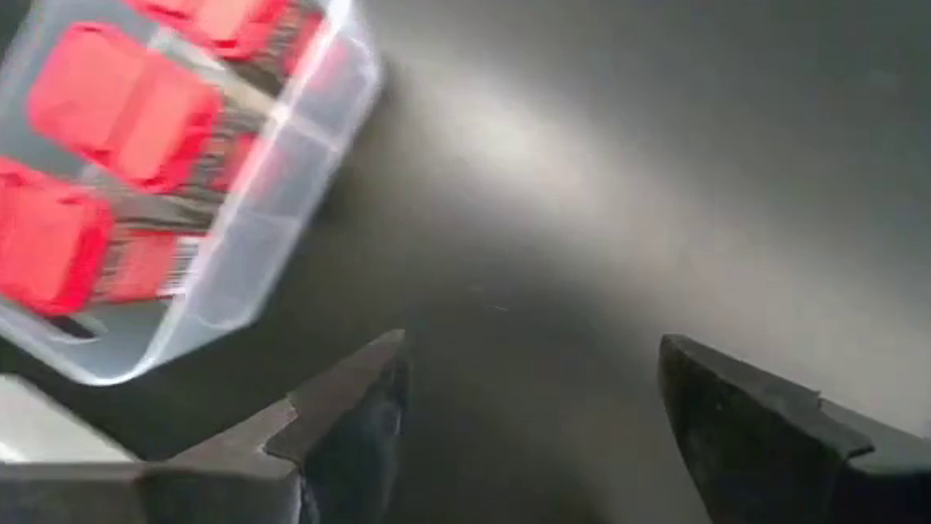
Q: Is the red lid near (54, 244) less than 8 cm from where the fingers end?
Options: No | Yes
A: No
